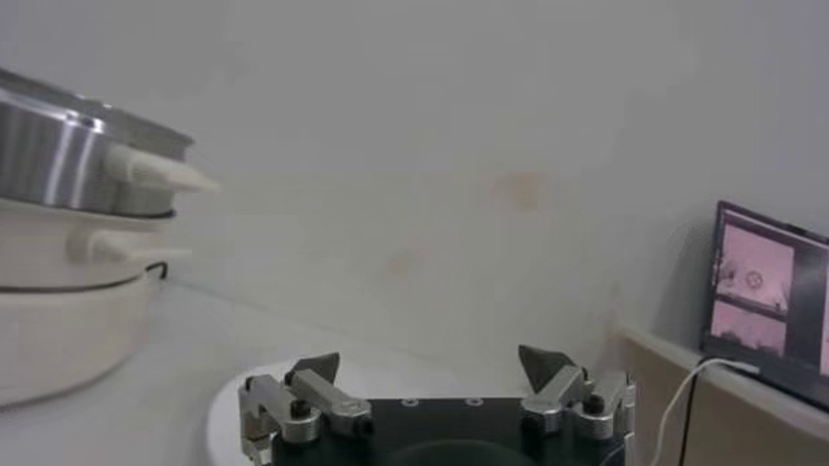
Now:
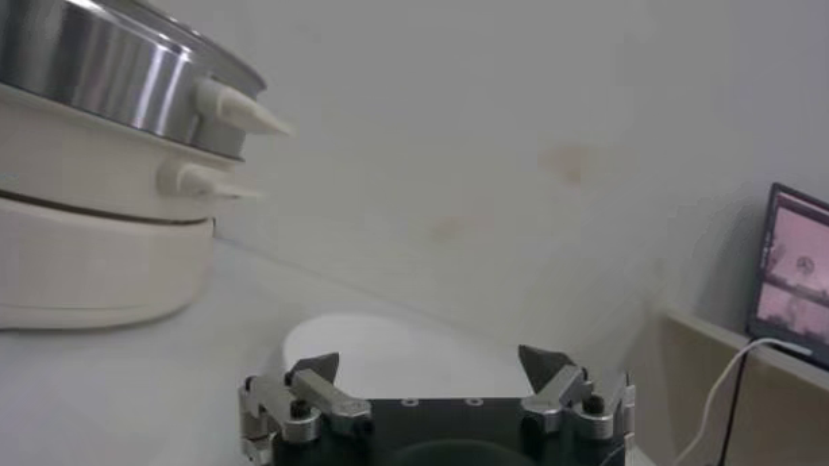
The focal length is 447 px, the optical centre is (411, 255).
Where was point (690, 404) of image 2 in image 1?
[650, 425]
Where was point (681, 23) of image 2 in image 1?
[619, 51]
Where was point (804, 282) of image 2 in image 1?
[754, 297]
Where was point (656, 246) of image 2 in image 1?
[612, 267]
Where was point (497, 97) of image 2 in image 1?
[446, 130]
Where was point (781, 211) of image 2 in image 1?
[728, 228]
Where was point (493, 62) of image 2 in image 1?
[440, 96]
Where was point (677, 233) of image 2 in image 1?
[631, 253]
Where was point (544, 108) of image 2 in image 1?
[493, 138]
